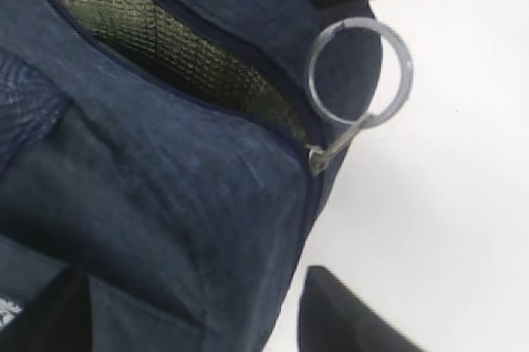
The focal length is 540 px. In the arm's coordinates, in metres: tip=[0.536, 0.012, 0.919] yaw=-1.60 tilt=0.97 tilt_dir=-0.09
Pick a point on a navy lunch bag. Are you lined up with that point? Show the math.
Navy lunch bag: at (154, 180)
Spot straight below the gripper: (181, 348)
Gap right in the image: about -0.012 m
Gap up in the image: about 0.018 m
Image right, in the arm's axes = (cos(yaw), sin(yaw)) = (cos(-1.60), sin(-1.60)) = (-0.029, -1.000)
Image up, in the arm's axes = (-sin(yaw), cos(yaw)) = (1.000, -0.029)
Move = gap right * image right + gap up * image up = -0.012 * (-0.029, -1.000) + 0.018 * (1.000, -0.029) = (0.018, 0.011) m
Target = tip + move = (0.536, 0.012) + (0.018, 0.011) = (0.554, 0.023) m
Length of the move = sqrt(0.018^2 + 0.011^2) = 0.021 m
Lined up (within 0.02 m)? 0.021 >= 0.02, so no
